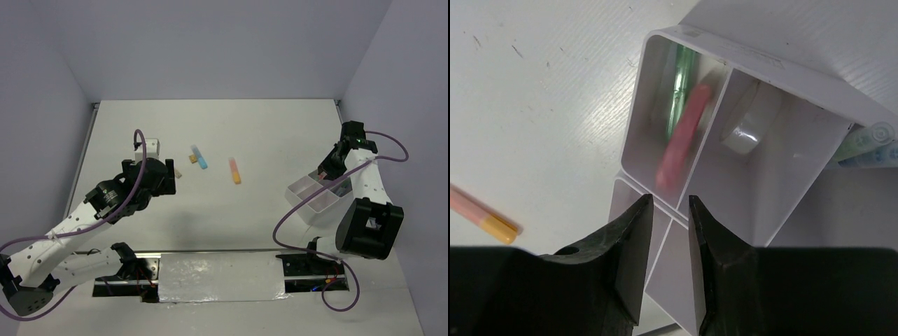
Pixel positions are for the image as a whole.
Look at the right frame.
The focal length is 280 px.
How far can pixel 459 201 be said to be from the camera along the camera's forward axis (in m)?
0.33

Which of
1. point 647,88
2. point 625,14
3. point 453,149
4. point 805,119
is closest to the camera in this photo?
point 805,119

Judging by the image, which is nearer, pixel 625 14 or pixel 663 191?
pixel 663 191

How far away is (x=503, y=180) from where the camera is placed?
0.32 metres

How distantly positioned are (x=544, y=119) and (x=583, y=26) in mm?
99

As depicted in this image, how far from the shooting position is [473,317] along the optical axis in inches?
1.15

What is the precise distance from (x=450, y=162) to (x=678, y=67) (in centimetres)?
29.9

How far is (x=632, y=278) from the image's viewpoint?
0.316ft

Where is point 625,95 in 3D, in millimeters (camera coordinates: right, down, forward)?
(-47, -61, 236)

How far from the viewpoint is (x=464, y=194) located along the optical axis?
33.9cm

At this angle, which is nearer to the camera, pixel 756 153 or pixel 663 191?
pixel 663 191

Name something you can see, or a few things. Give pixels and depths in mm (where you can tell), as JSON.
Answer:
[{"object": "white divided tray", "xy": [779, 77], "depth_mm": 123}, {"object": "green marker", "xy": [681, 84], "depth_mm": 200}, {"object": "clear tape ring", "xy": [740, 133]}, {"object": "pink marker", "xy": [684, 133], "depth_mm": 193}]

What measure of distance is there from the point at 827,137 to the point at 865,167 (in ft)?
0.07

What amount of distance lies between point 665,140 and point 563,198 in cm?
15.7

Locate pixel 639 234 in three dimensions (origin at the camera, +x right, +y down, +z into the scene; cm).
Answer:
(-1.6, 2.7, 10.7)

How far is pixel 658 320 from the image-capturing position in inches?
16.24

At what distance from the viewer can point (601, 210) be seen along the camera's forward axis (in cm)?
31.2

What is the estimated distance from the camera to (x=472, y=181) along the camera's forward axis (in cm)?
32.5
